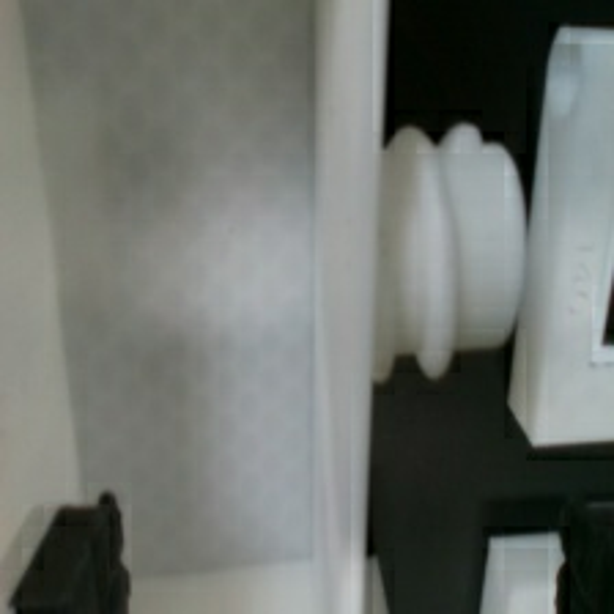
Prompt: Point to the ribbed white knob, then give the depth in centimetres.
Response: (x=453, y=253), 6.9 centimetres

Prompt: Quick one: depth of the spot at (x=217, y=105)?
Response: approx. 9.6 centimetres

